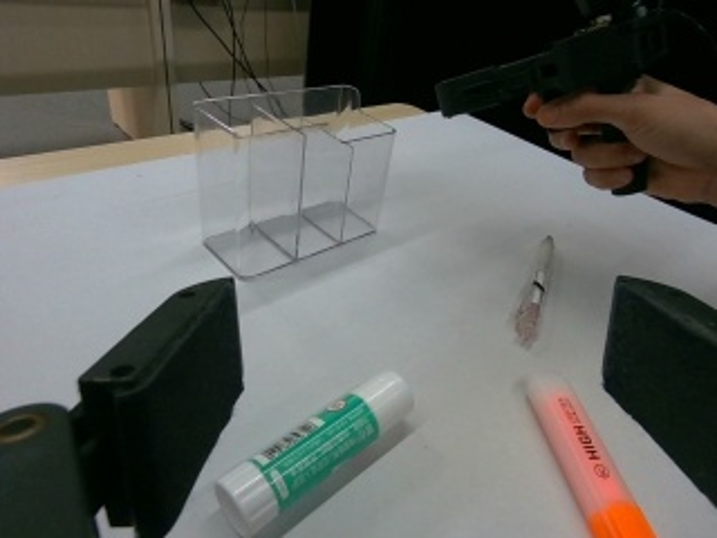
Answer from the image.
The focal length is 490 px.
the depth at pixel (621, 512)? [millimeters] Leave out the unit. -> 207
At what distance from the camera does the organizer appear? [millimeters] Leave out the unit. -> 305
What's the depth to the thin pen near (534, 290)? [millimeters] Leave out the unit. -> 351
Which object lies further away from the lens, pixel (686, 451) or pixel (482, 276)? -> pixel (482, 276)
For my depth test, please say which of pixel (677, 272) and the green-and-white glue stick is the farther object. -> pixel (677, 272)
